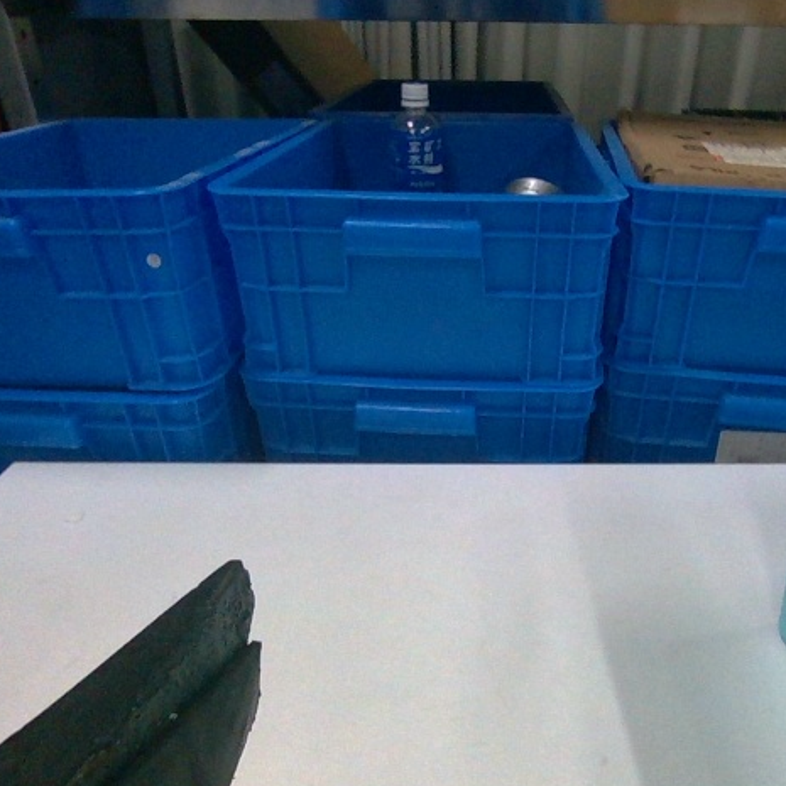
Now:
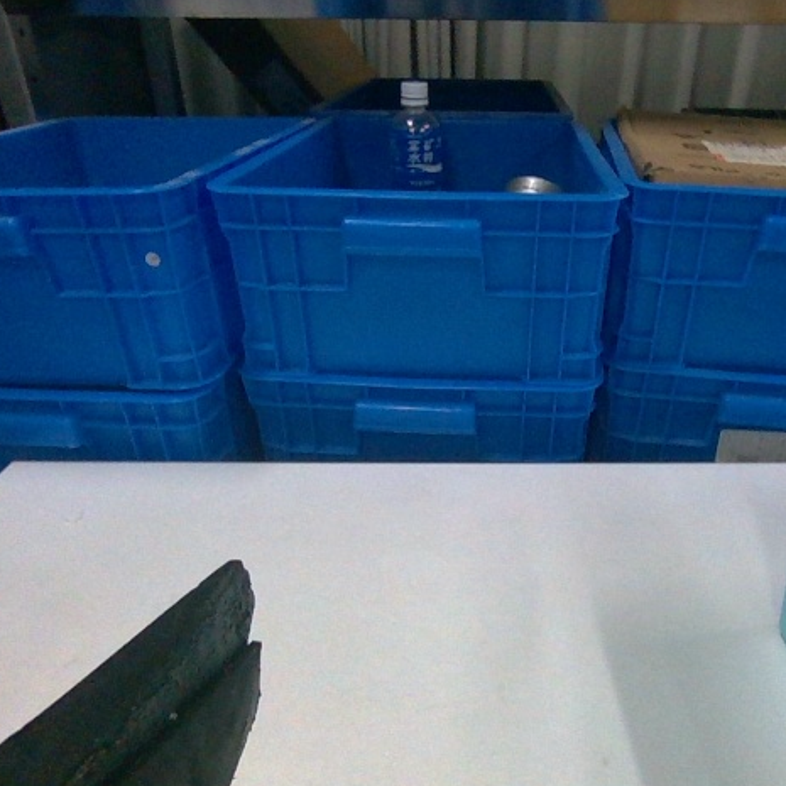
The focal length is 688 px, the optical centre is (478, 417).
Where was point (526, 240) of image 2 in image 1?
[526, 242]
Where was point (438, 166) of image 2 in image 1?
[439, 167]
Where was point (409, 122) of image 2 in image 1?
[410, 123]
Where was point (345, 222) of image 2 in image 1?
[346, 223]
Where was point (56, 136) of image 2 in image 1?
[57, 137]
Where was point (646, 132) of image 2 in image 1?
[646, 133]
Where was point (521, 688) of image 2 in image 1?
[521, 688]
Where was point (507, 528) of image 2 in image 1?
[508, 528]
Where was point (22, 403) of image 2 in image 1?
[24, 403]
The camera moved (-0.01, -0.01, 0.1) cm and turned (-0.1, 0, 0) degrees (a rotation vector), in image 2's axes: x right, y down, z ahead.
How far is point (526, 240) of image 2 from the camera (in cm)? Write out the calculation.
Match in image 1: (526, 242)
Lens distortion: small
Corrected for the turn = (526, 242) rotated by (0.1, 0, 0) degrees = (526, 241)
Disparity in y = 241 − 240 = 1 px, too small to triangulate
Estimated depth ≈ 51.6 cm
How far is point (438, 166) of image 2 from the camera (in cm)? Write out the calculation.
Match in image 1: (439, 167)
Lens distortion: small
Corrected for the turn = (439, 167) rotated by (0.1, 0, 0) degrees = (439, 166)
Disparity in x = 439 − 438 = 1 px, too small to triangulate
Estimated depth ≈ 80.5 cm
